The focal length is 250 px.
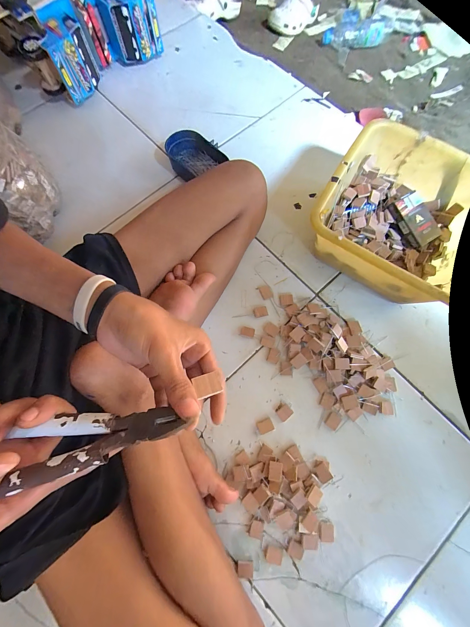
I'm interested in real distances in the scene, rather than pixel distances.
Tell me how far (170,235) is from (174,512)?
1.212 ft

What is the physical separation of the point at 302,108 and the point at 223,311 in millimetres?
564

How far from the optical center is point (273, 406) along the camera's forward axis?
42.0 cm

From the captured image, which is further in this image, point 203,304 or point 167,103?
point 167,103

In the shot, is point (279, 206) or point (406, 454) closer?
point (406, 454)

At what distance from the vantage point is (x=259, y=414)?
419 mm

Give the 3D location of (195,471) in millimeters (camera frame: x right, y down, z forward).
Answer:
(-56, 224, 350)

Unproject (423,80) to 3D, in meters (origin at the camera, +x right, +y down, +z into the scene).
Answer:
(0.651, -0.803, 0.849)

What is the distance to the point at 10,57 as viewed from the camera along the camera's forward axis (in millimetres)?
616

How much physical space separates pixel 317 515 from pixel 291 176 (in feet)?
2.05

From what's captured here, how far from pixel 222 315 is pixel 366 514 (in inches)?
15.33

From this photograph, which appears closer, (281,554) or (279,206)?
(281,554)

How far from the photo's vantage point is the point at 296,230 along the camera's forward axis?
1.656 ft

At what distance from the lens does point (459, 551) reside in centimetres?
37.1

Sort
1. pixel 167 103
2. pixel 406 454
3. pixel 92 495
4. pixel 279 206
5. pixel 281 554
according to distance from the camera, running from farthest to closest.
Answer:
pixel 167 103
pixel 279 206
pixel 406 454
pixel 281 554
pixel 92 495

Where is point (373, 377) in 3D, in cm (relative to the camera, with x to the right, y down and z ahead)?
(23.3, 10.7, 41.4)

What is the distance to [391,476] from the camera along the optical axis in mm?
395

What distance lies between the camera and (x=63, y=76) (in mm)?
534

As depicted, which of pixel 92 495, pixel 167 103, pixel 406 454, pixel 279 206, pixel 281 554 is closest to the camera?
pixel 92 495

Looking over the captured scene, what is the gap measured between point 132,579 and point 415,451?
0.43 meters

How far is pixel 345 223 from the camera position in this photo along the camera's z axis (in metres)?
0.45

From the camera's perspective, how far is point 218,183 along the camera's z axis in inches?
15.44

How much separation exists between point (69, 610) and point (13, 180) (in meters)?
0.57
